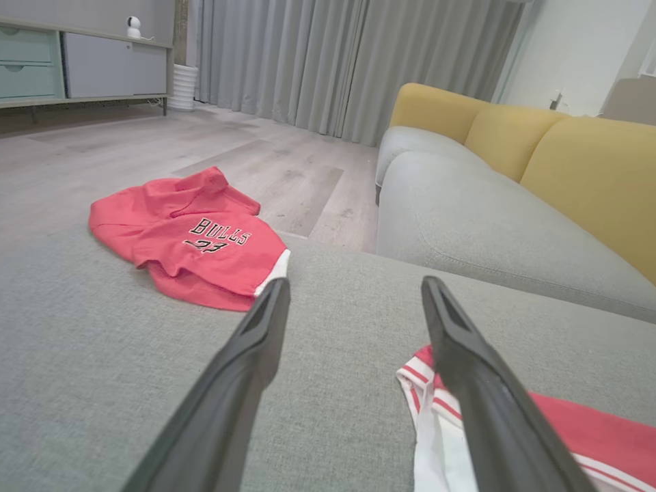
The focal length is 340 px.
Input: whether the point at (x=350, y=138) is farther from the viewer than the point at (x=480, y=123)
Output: yes
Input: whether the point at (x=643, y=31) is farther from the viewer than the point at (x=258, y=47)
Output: no
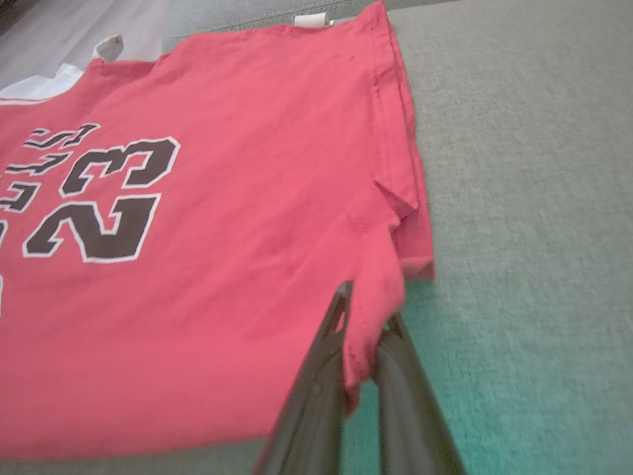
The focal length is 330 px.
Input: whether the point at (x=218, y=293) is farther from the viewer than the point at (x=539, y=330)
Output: yes
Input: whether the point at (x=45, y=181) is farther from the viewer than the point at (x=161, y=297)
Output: yes
